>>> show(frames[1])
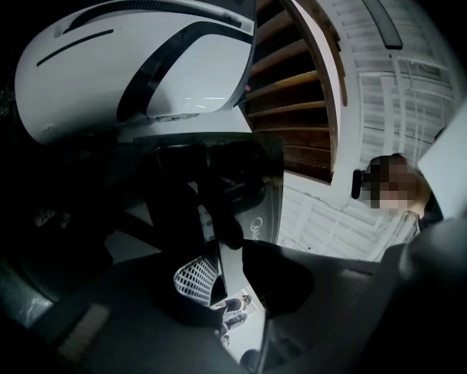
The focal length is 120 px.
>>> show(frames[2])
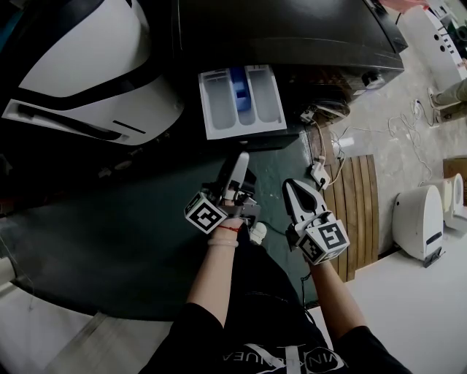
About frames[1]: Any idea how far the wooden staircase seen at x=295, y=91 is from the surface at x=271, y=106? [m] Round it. 0.4 meters
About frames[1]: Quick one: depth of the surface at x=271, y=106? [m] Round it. 1.2 meters
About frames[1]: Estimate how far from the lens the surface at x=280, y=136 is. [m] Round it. 1.6 meters
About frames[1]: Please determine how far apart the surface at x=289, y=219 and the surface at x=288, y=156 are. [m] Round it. 1.3 meters
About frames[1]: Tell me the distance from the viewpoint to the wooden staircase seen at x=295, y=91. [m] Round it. 0.9 meters
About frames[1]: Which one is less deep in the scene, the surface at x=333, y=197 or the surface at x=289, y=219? the surface at x=333, y=197
